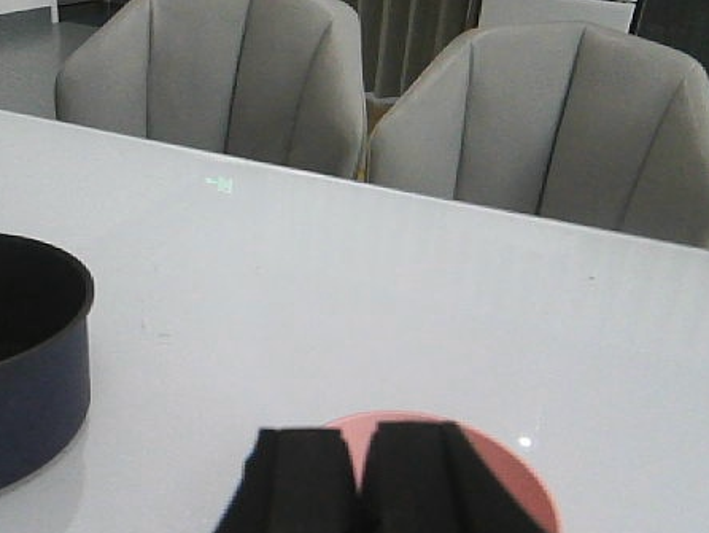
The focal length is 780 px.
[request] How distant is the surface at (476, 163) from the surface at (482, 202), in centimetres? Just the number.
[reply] 5.8
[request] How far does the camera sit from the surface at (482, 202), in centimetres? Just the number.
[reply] 113.1
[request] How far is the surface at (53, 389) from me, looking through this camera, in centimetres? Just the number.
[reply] 42.3
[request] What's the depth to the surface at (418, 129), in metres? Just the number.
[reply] 1.084
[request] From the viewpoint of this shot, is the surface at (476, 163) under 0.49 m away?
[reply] No.
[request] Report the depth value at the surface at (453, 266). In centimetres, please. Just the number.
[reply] 73.9
